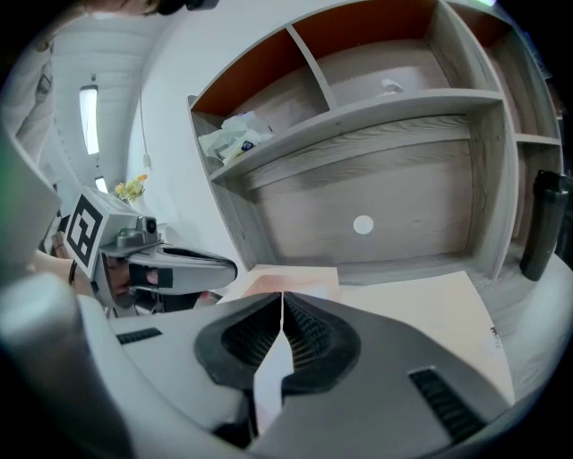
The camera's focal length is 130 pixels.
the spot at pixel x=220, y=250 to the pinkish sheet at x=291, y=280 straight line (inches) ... 20
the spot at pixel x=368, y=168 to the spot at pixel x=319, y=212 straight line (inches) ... 6
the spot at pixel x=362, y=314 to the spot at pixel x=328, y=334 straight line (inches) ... 1
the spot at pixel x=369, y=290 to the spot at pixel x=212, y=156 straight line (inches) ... 19
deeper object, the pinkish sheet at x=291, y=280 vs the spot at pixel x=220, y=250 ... spot at pixel x=220, y=250
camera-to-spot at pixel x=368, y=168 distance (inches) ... 10
